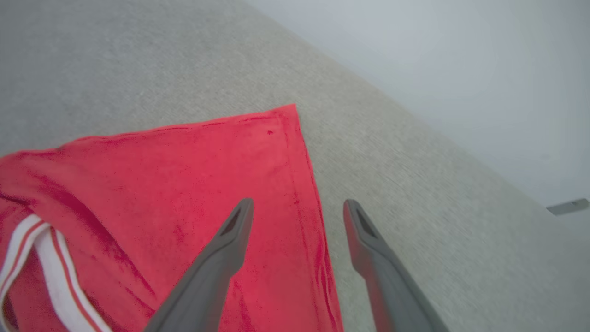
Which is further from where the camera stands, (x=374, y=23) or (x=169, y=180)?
(x=374, y=23)

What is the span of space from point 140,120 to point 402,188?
0.265m

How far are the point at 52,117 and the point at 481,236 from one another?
43.5cm

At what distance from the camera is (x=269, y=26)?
0.310 meters

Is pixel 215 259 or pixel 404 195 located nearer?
pixel 215 259

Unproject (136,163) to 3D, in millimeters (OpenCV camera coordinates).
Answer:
(-140, -2, 201)

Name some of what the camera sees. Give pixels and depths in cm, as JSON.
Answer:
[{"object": "garment", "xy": [184, 175], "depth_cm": 20.2}]

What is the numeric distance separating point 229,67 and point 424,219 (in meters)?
0.261

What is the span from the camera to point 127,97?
0.226 metres

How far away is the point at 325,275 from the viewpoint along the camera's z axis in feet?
0.598

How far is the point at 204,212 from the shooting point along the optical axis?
0.621ft

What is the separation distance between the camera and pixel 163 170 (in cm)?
20.1

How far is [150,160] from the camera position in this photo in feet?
0.669

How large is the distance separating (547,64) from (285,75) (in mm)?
329

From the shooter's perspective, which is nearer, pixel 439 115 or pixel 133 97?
pixel 133 97

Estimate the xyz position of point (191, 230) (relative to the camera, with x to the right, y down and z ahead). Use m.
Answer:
(-0.083, 0.052, 0.183)

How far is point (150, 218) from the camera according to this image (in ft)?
0.605

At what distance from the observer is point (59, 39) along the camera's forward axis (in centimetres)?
25.1
